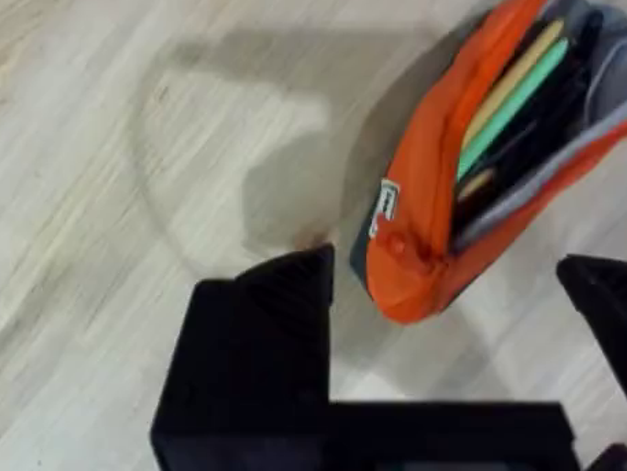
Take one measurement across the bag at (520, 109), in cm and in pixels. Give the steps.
Physical span ≈ 22.8 cm
Opposite edges: (353, 265), (624, 14)
Span in pixels = √((624 - 353)² + (265 - 14)²) = 369 px
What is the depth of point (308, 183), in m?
0.349
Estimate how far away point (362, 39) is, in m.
0.334
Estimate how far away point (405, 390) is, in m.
0.382
